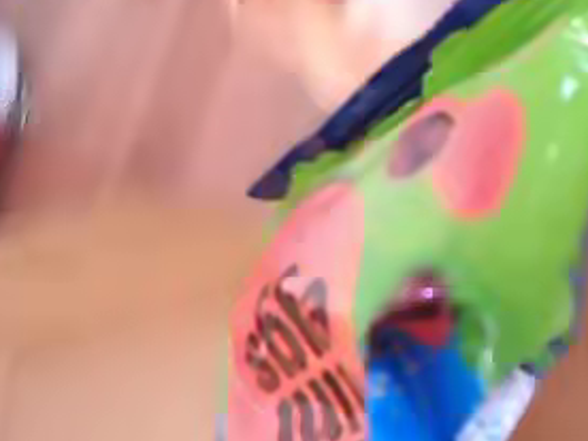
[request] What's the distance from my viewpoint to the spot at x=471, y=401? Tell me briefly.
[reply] About 10.8 centimetres.
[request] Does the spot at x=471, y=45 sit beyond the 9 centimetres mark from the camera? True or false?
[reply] true
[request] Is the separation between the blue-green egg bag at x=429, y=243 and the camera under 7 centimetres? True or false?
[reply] false
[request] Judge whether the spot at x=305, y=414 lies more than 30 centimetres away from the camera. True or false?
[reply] false
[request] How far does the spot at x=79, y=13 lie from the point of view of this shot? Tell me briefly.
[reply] Roughly 55.0 centimetres from the viewpoint.
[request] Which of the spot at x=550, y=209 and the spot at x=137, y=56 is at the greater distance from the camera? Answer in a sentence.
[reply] The spot at x=137, y=56 is the farther one.
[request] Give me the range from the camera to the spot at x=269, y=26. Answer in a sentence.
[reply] I'd estimate 25.9 centimetres.
